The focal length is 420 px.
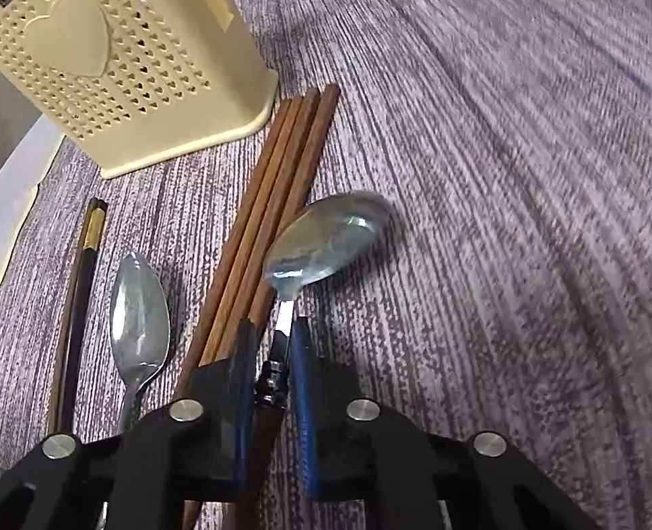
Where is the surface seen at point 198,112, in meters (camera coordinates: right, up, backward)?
(-0.067, 0.081, -0.203)

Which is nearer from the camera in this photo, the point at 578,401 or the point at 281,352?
the point at 578,401

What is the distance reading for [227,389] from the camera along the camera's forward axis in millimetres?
92

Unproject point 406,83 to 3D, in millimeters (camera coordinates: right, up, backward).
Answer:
(42, 89, -189)

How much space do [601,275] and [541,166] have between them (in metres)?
0.049

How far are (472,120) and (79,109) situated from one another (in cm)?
21.3

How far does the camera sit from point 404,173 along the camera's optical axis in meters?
0.161

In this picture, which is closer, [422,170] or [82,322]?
[422,170]

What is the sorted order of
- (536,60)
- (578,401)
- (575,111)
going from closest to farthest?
(578,401)
(575,111)
(536,60)

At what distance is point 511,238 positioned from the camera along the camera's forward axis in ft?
0.426

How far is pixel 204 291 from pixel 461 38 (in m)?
0.185

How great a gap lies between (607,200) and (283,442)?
0.136m

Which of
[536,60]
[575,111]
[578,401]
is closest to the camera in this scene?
[578,401]

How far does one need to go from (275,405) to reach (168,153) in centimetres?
16.9

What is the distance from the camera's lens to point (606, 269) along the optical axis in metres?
0.111

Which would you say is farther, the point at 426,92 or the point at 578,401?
the point at 426,92

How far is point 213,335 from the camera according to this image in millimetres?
147

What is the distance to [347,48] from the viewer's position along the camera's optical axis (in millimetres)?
226

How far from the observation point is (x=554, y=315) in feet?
0.366

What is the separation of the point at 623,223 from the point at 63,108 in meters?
0.282

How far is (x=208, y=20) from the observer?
0.166m

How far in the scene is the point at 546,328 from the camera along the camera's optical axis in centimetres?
11.1

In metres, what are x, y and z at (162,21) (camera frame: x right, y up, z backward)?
(-0.072, 0.110, -0.154)
